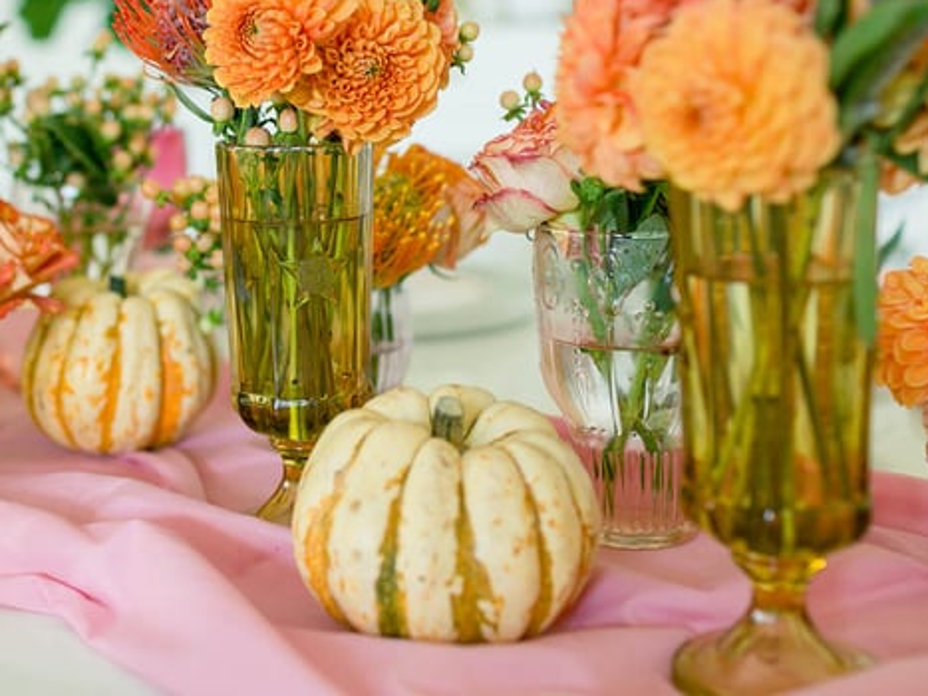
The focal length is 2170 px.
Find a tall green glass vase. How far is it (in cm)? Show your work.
Pixel: (773, 416)
Edges: (770, 691), (777, 205)
Span in pixels = sqrt((777 - 770)**2 + (691 - 205)**2) = 486 px
Actual span ~ 15.7 cm
Depth = focal length * actual span / span in pixels = 2170 * 15.7 / 486 = 70.1 cm
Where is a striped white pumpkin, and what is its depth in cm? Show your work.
Pixel: (444, 518)
Edges: (297, 506), (599, 529)
Span in pixels = sqrt((599 - 297)**2 + (529 - 506)**2) = 303 px
Actual span ~ 10.6 cm
Depth = focal length * actual span / span in pixels = 2170 * 10.6 / 303 = 75.9 cm
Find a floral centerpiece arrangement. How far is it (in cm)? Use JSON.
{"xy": [795, 172], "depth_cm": 66.7}
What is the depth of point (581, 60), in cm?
71.0
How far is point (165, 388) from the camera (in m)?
1.032
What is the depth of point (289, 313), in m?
0.875
